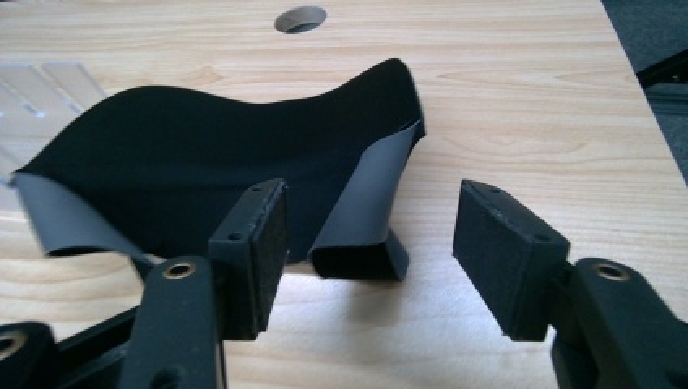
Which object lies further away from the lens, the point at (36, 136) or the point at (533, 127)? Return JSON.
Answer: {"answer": "point at (36, 136)"}
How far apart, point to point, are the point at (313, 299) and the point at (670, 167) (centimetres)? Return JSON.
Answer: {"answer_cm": 19.5}
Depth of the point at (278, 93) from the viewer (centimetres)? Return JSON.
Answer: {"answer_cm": 26.7}
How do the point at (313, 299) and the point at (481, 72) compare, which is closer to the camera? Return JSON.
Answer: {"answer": "point at (313, 299)"}
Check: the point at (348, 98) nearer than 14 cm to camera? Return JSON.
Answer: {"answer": false}
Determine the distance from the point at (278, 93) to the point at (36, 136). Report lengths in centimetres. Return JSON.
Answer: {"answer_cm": 18.4}
